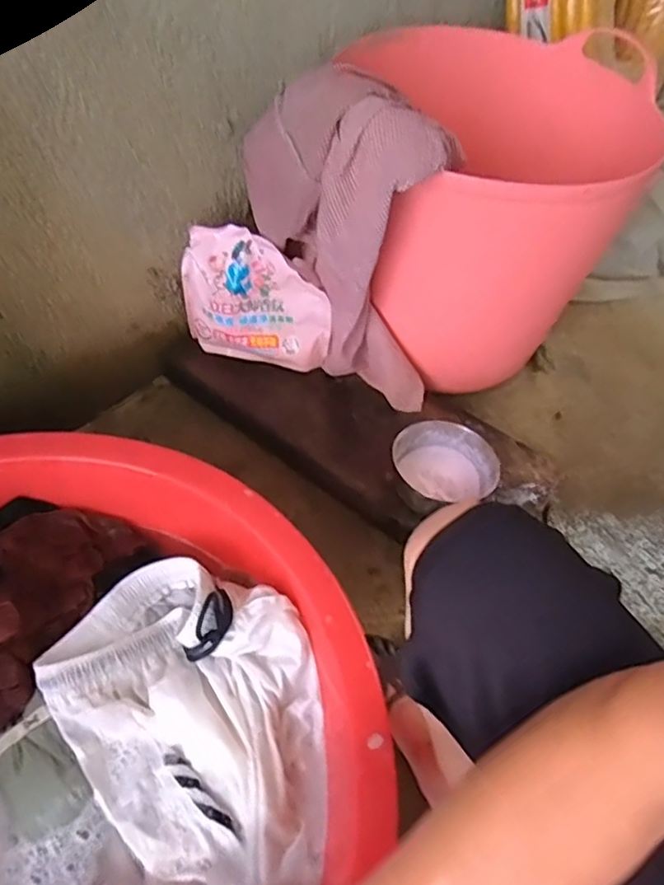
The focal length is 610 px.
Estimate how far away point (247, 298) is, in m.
0.839
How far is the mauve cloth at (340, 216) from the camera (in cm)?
78.8
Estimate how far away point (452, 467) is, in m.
0.801
